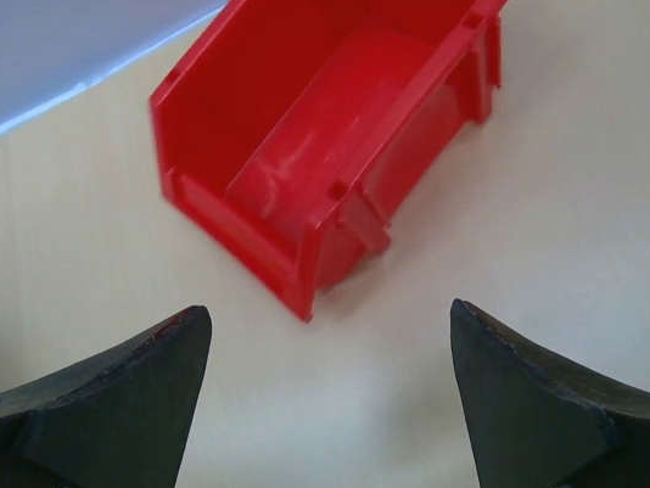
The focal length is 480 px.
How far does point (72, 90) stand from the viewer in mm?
396

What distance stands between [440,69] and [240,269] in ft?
0.538

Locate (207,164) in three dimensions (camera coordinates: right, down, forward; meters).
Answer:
(-0.067, -0.045, 0.279)

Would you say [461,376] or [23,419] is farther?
[461,376]

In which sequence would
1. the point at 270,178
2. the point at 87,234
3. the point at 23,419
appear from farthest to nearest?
the point at 87,234, the point at 270,178, the point at 23,419

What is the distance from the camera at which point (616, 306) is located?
0.720ft

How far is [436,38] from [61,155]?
29.0cm

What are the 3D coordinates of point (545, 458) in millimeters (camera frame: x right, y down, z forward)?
(37, 36, 78)

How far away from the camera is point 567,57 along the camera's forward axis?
0.866ft

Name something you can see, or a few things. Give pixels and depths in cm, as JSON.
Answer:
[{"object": "red bin", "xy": [331, 141], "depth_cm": 29.4}]

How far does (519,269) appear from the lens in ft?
0.785

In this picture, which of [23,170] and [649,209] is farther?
[23,170]

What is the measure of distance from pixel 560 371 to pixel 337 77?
252mm

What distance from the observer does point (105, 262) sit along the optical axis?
13.05 inches

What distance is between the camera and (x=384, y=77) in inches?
11.57

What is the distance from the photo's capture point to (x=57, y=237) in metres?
0.353

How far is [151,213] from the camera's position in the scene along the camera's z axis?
1.082ft

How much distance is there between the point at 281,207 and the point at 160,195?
9.7 centimetres
